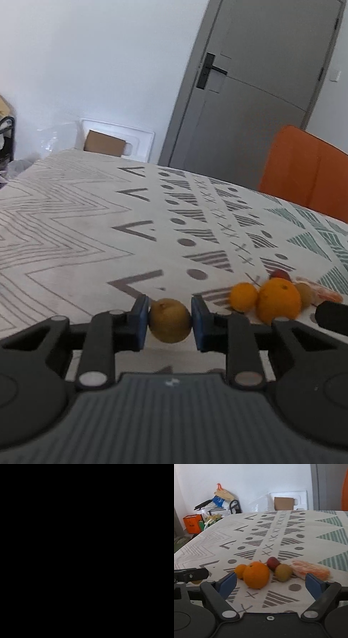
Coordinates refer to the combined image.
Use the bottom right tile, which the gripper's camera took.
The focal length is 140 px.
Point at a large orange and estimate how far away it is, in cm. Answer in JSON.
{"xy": [256, 575], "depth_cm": 19.3}
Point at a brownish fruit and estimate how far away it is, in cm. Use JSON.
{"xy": [283, 572], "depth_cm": 20.2}
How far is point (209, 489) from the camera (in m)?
1.855
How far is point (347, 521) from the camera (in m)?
0.330
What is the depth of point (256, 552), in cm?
27.4
